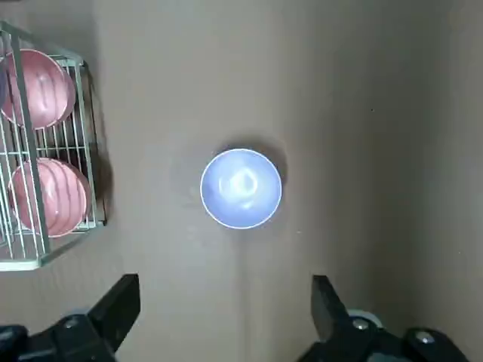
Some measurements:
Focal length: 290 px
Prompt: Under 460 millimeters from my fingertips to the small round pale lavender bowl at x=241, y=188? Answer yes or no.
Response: Yes

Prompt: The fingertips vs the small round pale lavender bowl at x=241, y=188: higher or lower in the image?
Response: Lower

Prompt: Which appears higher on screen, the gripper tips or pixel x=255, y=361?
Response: The gripper tips

